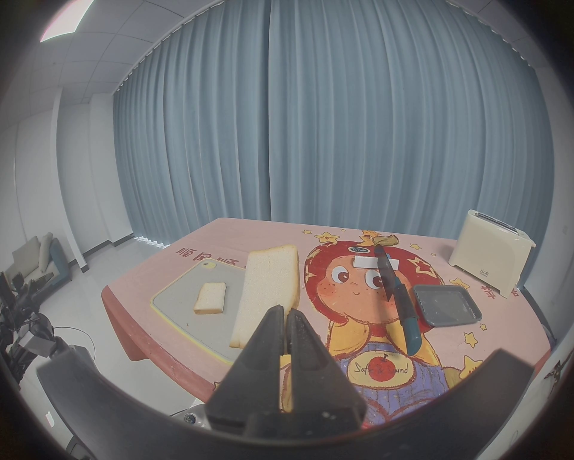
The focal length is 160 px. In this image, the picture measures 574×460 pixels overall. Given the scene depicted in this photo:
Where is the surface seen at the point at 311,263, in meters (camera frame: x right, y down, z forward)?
(0.062, 0.083, 0.384)

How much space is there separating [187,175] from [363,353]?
1754 mm

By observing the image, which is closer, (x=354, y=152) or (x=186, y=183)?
(x=354, y=152)

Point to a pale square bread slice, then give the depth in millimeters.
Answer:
(268, 288), 101 millimeters

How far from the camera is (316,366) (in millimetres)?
47

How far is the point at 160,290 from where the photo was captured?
28.2 cm

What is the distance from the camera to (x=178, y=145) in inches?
48.30

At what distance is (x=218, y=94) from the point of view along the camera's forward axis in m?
0.921

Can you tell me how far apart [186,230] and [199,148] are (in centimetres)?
96.7

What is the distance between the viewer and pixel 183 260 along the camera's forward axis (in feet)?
1.297

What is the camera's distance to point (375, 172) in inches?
34.12

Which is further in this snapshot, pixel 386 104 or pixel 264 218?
pixel 264 218

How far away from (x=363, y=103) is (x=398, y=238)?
0.825 meters

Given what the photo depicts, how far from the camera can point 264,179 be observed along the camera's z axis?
1097 mm

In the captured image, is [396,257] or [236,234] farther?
[236,234]

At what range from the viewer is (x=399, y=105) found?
0.650 metres

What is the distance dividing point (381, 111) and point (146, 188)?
2646 mm

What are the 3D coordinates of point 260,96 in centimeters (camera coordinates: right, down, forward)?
(-18.1, -91.8, 85.6)
